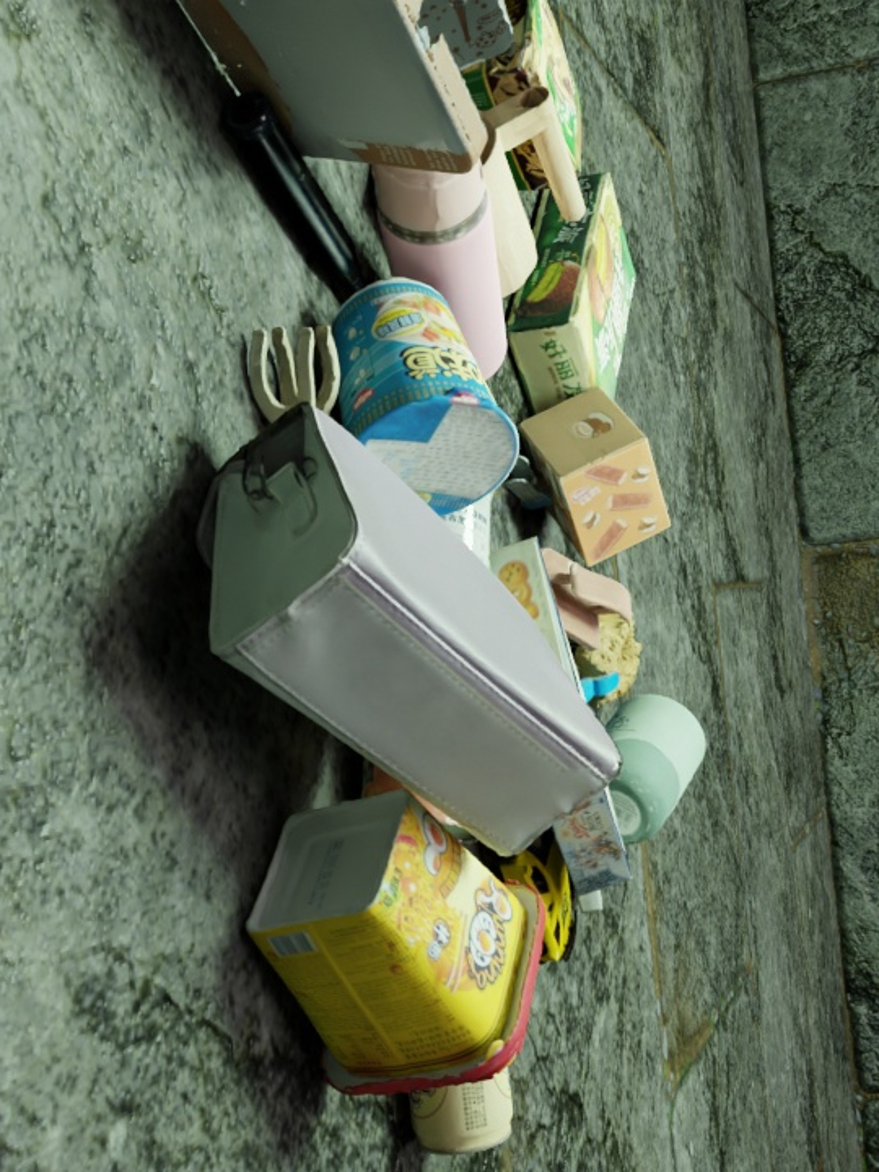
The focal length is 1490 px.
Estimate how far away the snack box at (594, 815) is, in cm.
103.3
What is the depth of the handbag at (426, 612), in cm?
71.7
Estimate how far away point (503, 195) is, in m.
0.938
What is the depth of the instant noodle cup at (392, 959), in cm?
73.8
